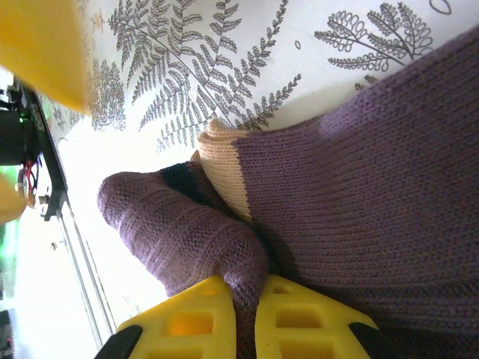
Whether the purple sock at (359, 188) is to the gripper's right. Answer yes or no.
Yes.

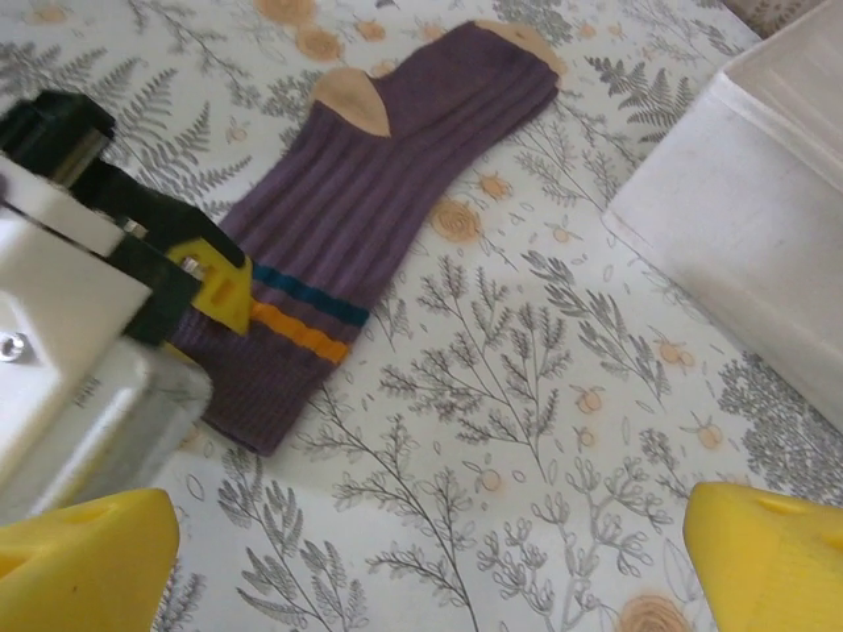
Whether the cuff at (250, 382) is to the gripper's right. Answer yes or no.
No.

